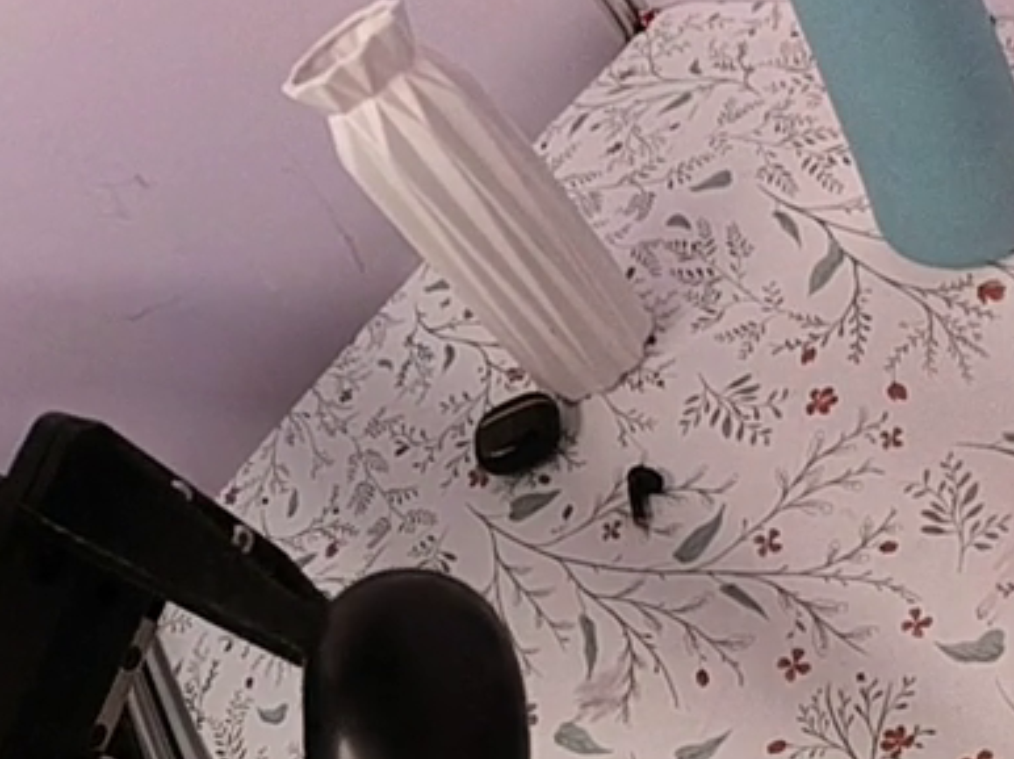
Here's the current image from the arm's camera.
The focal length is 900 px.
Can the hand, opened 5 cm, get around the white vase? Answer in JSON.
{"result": false}
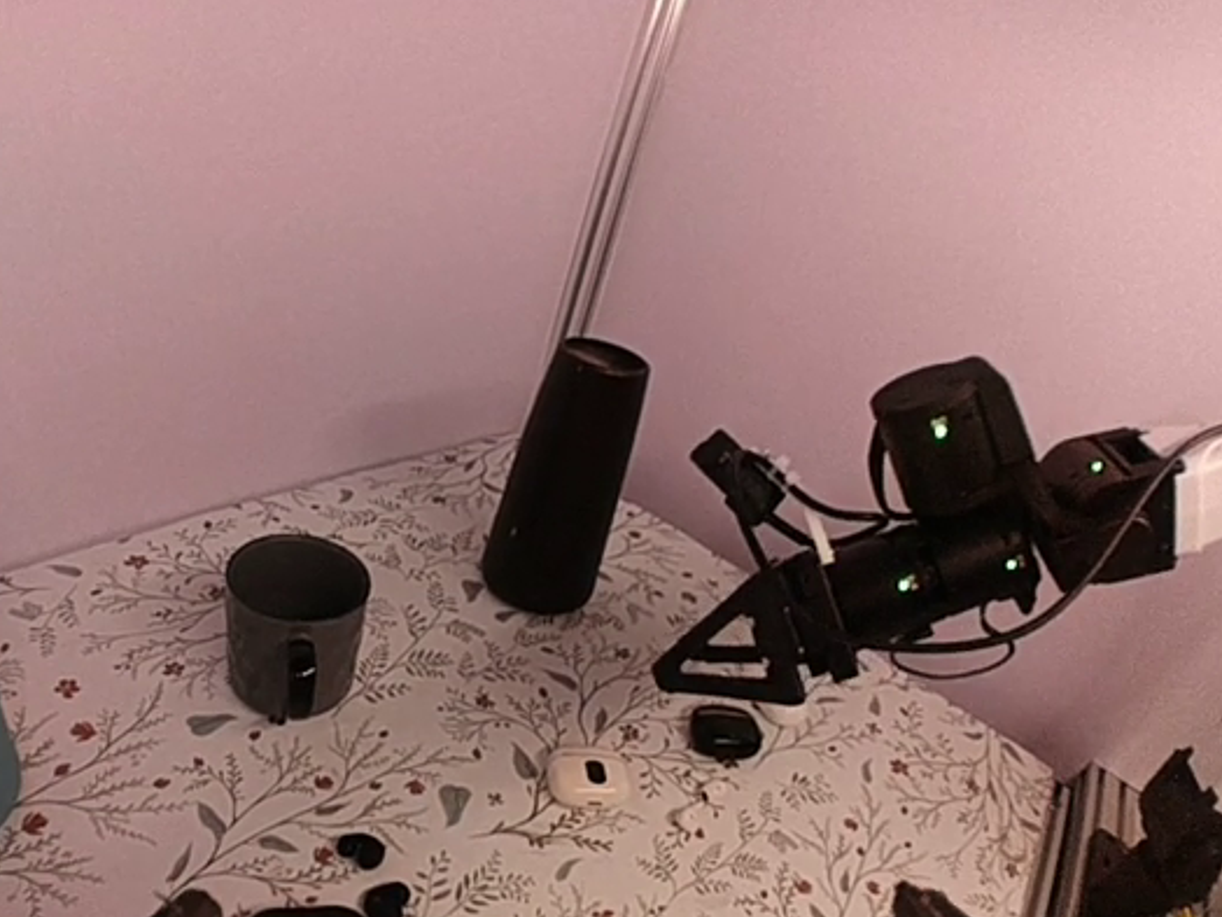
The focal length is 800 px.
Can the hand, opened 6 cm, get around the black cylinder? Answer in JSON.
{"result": false}
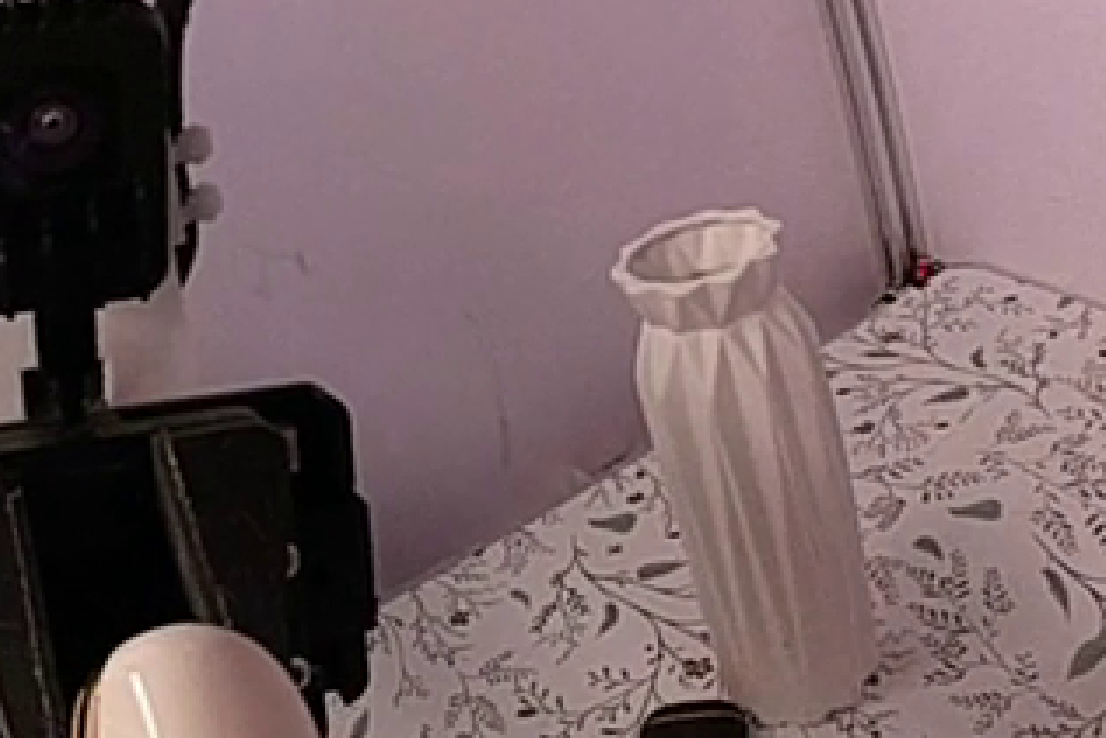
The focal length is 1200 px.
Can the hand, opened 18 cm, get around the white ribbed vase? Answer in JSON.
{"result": true}
